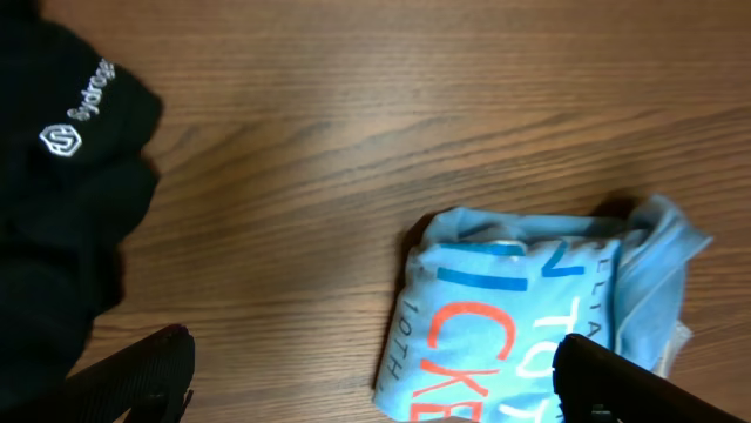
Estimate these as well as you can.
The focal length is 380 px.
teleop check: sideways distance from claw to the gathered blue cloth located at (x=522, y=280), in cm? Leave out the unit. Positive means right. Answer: +8.8
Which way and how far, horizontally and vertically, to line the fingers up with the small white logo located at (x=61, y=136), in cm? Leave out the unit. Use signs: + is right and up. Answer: [-16.4, +2.1]
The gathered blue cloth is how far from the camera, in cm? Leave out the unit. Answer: 22.8
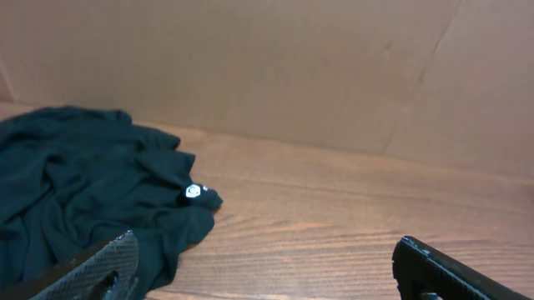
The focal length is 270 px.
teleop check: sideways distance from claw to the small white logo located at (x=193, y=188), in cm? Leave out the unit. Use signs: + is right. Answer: -9.8
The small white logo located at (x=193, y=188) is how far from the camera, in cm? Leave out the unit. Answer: 36.1
